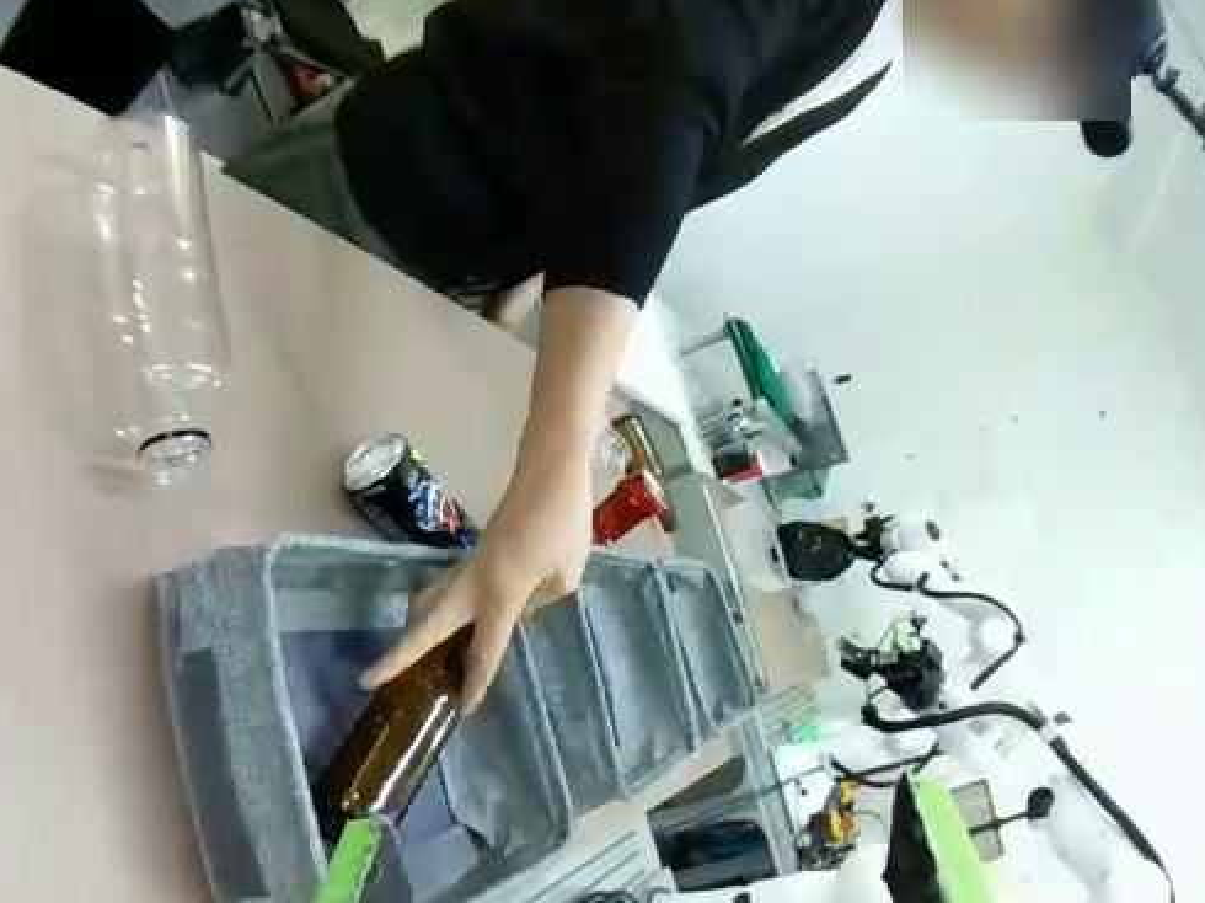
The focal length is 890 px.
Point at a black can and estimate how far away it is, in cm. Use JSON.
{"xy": [392, 483], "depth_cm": 64.5}
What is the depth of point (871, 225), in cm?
338.4
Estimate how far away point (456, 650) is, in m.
0.516
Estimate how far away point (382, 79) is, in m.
0.824
